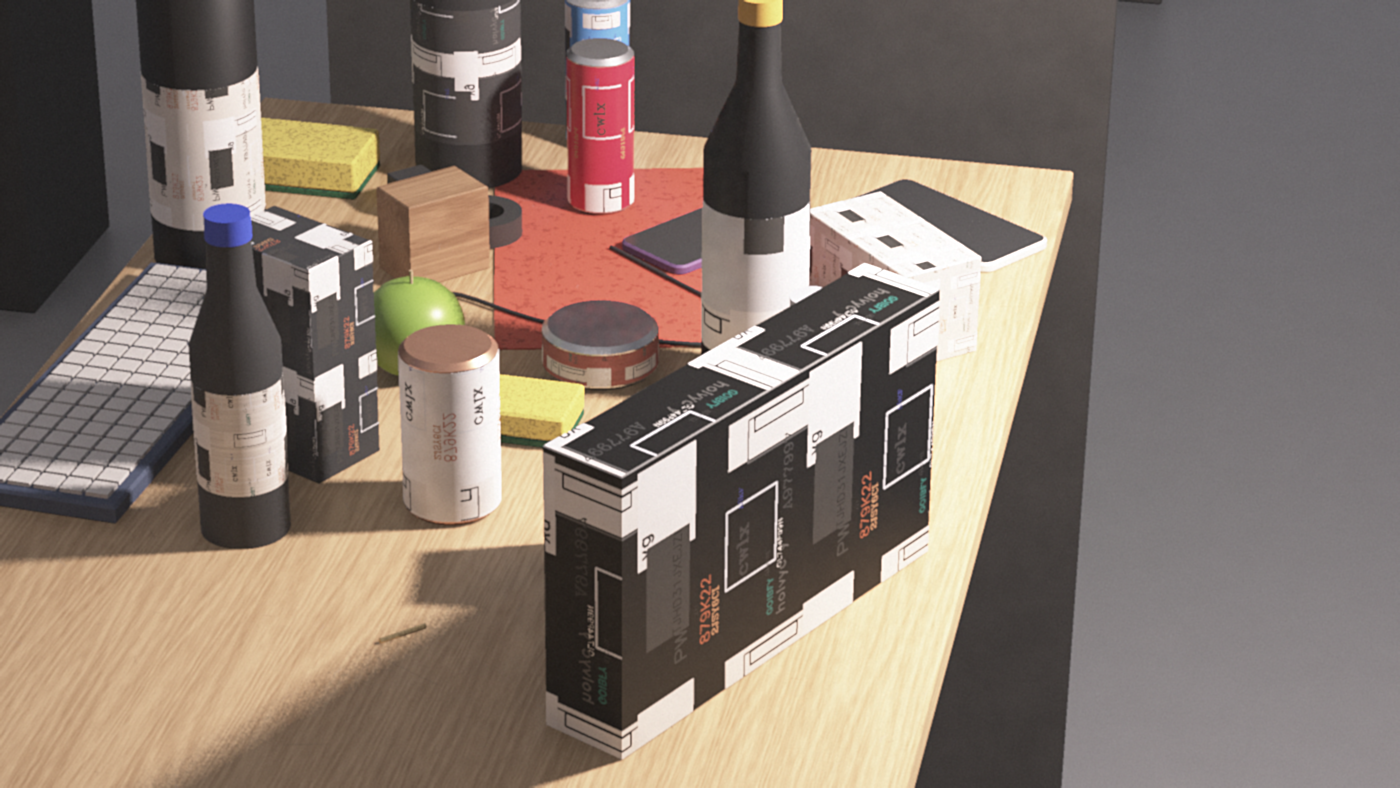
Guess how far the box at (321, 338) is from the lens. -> 7.5 feet
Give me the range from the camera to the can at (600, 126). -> 8.8 feet
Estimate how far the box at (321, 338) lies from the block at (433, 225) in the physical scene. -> 1.0 feet
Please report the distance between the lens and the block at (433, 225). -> 8.5 feet
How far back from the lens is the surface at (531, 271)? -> 8.6 feet
